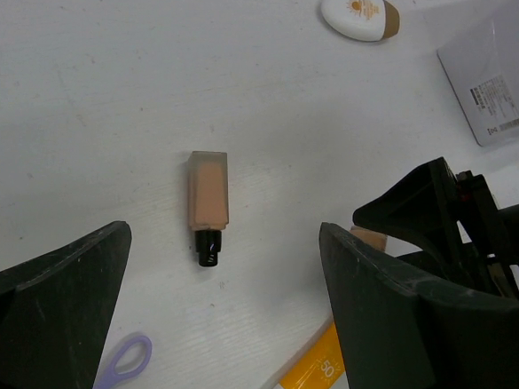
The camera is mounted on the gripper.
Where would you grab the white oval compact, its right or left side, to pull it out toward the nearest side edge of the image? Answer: Right
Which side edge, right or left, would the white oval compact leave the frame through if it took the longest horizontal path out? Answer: Left
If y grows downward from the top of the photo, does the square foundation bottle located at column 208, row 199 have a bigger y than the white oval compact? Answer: Yes
